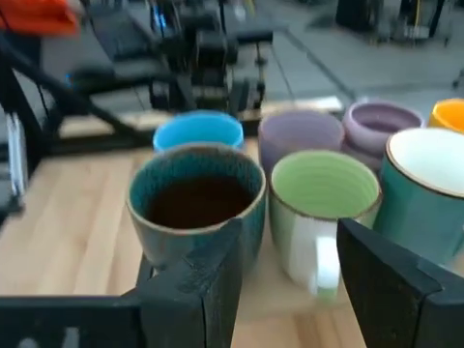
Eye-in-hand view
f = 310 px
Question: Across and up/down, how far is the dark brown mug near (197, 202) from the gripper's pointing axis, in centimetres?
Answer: Left 7.2 centimetres, down 6.9 centimetres

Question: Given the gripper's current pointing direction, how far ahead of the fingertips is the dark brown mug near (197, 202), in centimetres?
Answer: 16.5 centimetres

